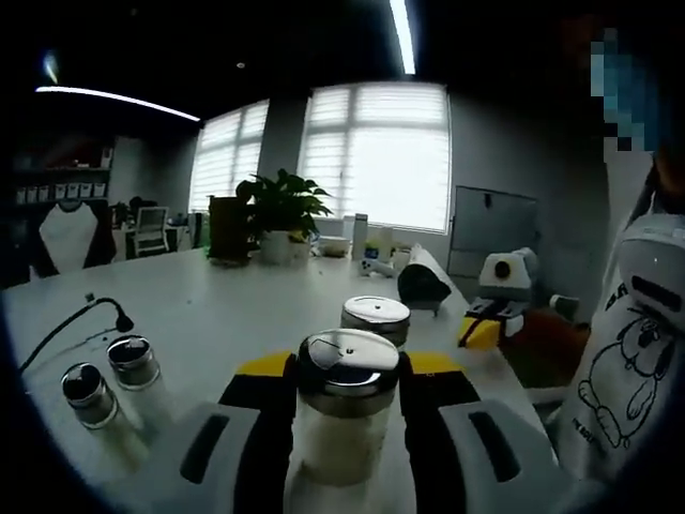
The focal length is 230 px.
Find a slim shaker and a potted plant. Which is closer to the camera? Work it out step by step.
Slim shaker: pixel (383, 316), depth ≈ 16.2 cm
Potted plant: pixel (284, 206), depth ≈ 81.4 cm
Compare the depths: 16.2 < 81.4
Closer: slim shaker
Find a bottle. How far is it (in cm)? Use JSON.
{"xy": [360, 218], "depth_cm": 109.6}
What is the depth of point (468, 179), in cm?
200.2
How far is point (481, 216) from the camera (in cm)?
186.9
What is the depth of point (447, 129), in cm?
203.5
